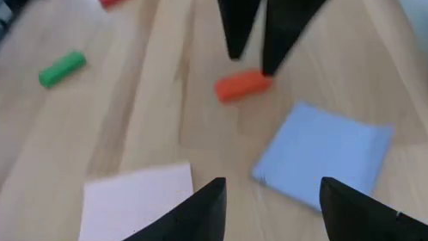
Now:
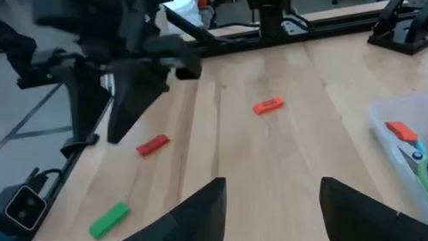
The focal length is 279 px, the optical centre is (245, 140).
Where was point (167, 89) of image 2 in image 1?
out of view
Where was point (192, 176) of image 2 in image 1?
[162, 27]
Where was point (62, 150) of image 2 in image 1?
[6, 1]
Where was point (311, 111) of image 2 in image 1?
out of view
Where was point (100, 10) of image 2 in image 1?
moved
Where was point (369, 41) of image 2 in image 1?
out of view
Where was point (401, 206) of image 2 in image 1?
[408, 56]
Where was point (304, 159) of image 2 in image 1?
hidden
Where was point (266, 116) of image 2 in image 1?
out of view
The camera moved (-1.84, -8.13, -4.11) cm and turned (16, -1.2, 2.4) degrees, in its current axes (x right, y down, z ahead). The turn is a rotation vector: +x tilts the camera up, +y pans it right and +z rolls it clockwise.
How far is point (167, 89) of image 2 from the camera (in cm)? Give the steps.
In image 1: out of view, so can't triangulate
Depth by eye ≈ 29.3 cm
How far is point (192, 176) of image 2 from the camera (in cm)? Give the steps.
In image 1: (162, 27)
Lens distortion: small
Without the rotation = (162, 27) rotated by (-16, 1.2, -2.4) degrees = (171, 114)
Shift in y = 114 - 176 = -62 px
Pixels from centre = 114 - 140 = -26 px
Depth = (focal length × move down - pixels from centre × move ahead) / shift = (279 × (-8.13) - (-26) × (-4.11)) / (-62) = (-2268.27 - 106.86) / (-62) = -2375.13 / (-62) = 38.3 cm
